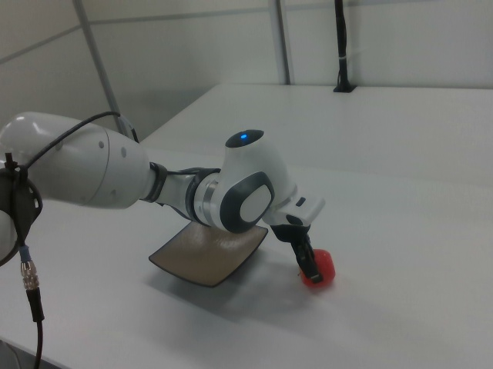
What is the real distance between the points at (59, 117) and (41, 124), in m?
0.035
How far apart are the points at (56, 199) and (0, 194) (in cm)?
10.5
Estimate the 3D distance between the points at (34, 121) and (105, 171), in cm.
10.0
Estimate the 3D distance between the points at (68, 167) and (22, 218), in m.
0.086
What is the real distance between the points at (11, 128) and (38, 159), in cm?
5.0
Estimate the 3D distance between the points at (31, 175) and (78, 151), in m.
0.059
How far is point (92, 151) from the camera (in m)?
0.573
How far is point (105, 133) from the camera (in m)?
0.604
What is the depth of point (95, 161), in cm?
57.5
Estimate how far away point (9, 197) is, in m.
0.487
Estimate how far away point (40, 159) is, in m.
0.539
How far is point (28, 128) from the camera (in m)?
0.539
